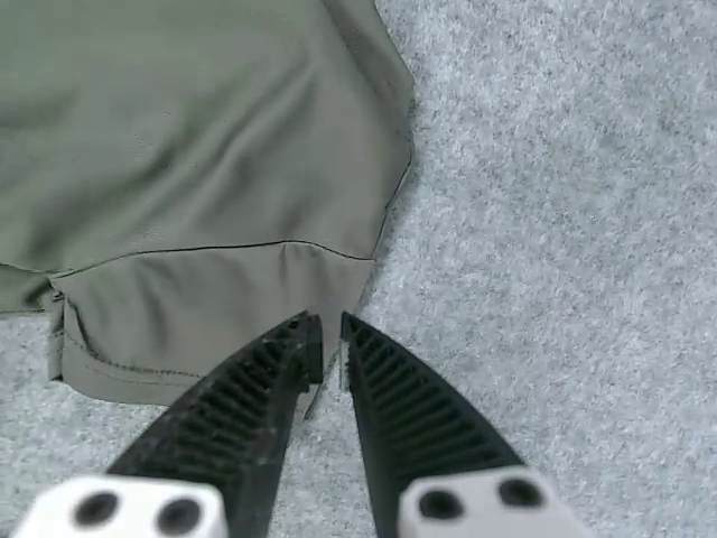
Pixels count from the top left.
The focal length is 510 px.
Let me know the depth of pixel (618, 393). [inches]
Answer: 11.1in
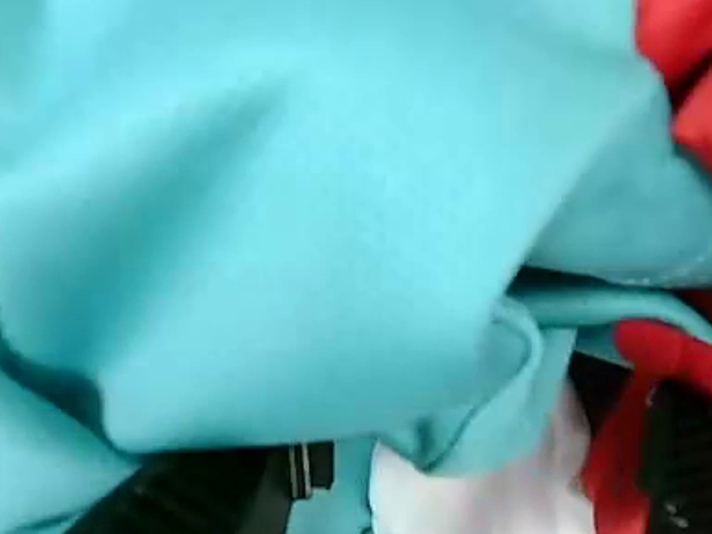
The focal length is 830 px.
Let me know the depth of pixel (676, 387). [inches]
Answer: 4.7in
